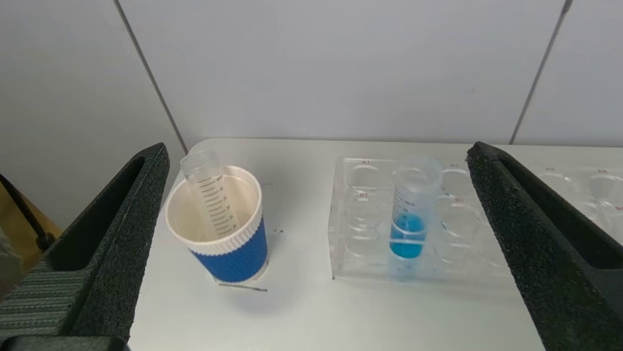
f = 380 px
Input: What's the straight distance from the empty tube @ column 209, row 195 over to the spot at pixel column 421, row 261 in mm?
Output: Approximately 207 millimeters.
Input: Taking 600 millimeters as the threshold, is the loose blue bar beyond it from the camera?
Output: Not in view.
Input: How far is the spot at pixel column 409, row 143 from where the picture was taken in mm?
Output: Approximately 465 millimeters.
